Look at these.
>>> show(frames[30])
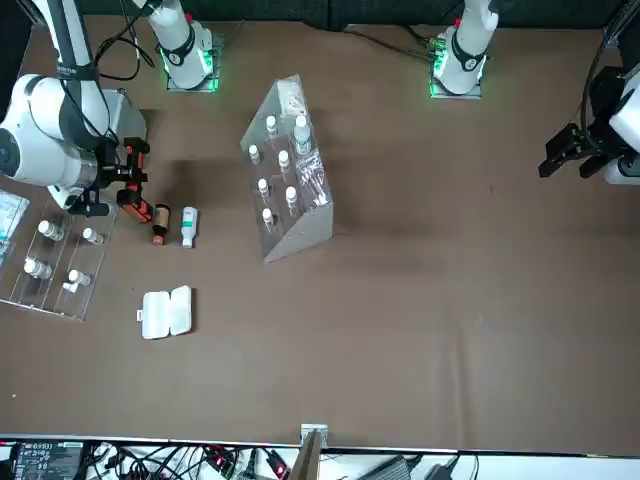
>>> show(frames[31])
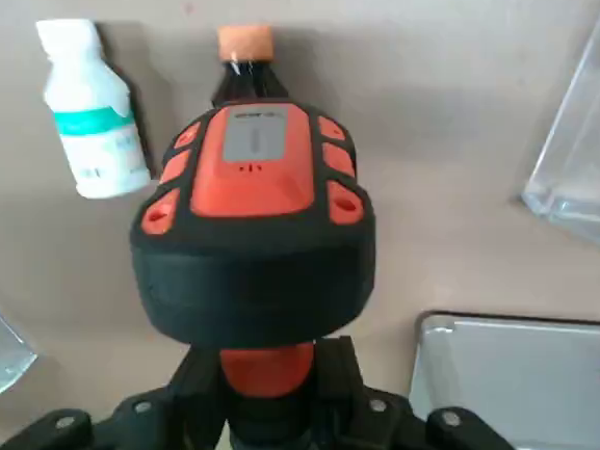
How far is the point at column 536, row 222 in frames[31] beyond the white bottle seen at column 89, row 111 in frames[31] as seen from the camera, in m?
About 0.041 m.
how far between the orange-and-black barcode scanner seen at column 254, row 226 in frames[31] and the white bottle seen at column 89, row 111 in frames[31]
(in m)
About 0.193 m.
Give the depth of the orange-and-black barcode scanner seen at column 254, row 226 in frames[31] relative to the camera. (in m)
About 0.080 m.
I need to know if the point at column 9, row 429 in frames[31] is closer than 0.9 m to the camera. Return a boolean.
True
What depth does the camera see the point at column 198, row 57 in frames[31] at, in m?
About 0.244 m.
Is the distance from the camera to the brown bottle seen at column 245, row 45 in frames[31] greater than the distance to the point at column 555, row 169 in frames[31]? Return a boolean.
False
